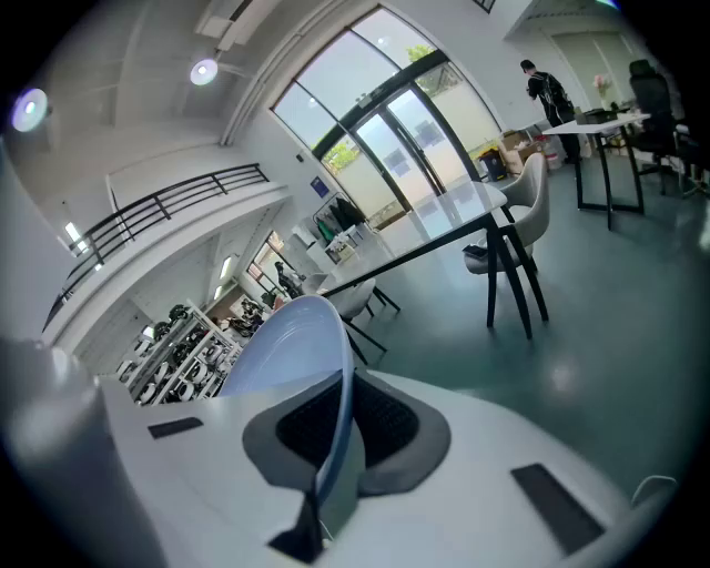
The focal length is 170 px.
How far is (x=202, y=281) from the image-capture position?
152.08 inches

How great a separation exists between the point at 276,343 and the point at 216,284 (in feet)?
20.692

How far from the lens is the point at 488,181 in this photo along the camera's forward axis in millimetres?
2408

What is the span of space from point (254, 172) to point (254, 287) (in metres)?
4.524

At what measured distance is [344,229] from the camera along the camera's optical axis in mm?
3555

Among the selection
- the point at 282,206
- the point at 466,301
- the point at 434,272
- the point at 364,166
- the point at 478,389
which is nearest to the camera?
the point at 478,389

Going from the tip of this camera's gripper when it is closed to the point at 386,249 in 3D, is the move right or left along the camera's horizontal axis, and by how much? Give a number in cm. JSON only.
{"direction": "right", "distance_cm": 17.4}

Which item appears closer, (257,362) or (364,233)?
(257,362)

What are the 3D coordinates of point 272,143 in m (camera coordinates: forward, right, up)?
(3.015, -1.950, 3.413)

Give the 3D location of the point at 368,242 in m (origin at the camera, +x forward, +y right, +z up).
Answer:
(1.251, 0.108, 0.344)

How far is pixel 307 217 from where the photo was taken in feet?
13.061

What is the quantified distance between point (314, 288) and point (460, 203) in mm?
1258

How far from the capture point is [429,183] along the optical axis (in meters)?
2.988

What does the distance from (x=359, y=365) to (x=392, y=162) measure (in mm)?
3743

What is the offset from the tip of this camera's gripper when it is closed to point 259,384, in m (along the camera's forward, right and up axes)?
(0.075, -0.116, -0.071)

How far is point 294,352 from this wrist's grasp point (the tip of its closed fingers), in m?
0.113

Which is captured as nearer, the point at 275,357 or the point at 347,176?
the point at 275,357

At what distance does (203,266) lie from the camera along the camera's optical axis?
335.2 cm

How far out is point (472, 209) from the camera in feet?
1.782

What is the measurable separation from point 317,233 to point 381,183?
75.51 inches

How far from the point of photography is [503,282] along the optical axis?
990mm

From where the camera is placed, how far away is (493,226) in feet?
1.568

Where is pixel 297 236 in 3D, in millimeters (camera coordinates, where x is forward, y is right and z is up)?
(4058, -1448, 1293)

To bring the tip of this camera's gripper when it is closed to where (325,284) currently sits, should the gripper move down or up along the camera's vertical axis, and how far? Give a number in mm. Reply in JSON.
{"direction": "up", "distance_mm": 74}

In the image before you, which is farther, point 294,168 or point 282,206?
point 282,206

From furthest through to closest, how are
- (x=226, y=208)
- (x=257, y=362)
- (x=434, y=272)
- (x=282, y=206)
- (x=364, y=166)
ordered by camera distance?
(x=282, y=206)
(x=364, y=166)
(x=226, y=208)
(x=434, y=272)
(x=257, y=362)

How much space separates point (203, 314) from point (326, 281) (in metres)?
2.037
